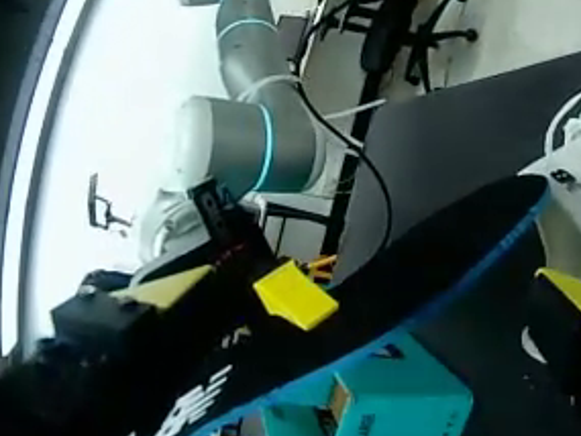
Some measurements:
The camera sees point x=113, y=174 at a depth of 3.09 meters.
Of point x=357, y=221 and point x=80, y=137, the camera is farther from point x=80, y=137.
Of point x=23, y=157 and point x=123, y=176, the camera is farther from point x=123, y=176.
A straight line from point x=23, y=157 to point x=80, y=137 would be 0.51 meters long.
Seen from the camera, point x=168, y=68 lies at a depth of 2.99 meters.
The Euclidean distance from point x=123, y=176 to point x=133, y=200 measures 0.20 meters.
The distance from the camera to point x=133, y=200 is 3.15 meters.
